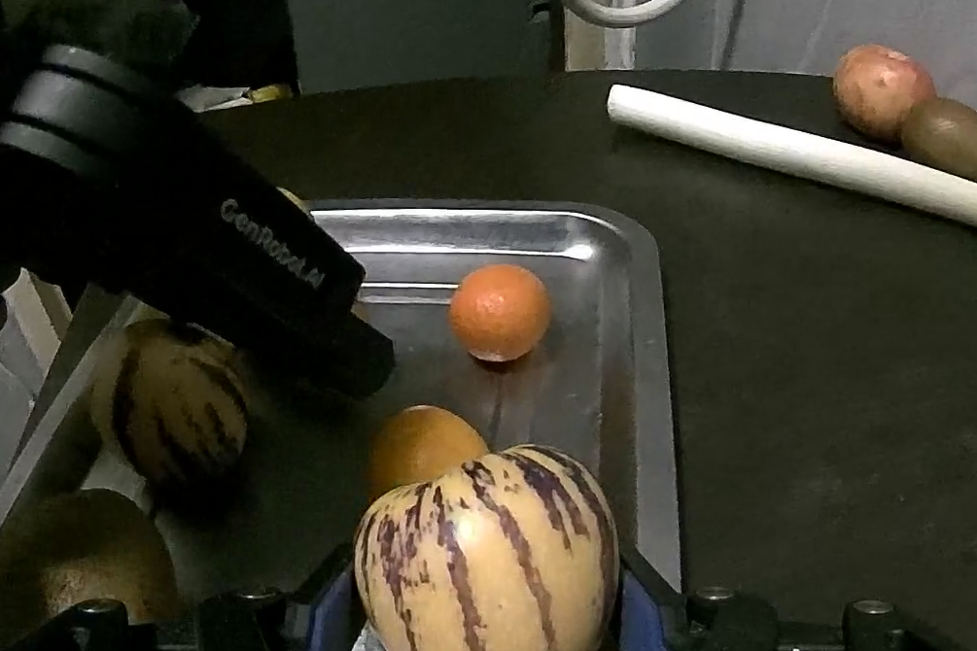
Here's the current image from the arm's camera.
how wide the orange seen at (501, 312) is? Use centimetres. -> 3.5 centimetres.
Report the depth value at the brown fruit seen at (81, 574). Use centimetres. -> 14.5 centimetres.
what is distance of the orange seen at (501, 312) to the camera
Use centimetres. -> 23.6 centimetres.
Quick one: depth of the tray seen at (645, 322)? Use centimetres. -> 24.2 centimetres.
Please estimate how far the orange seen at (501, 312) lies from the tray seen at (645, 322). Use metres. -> 0.049 metres.
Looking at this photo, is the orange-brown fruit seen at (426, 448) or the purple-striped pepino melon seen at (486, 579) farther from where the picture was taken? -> The orange-brown fruit.
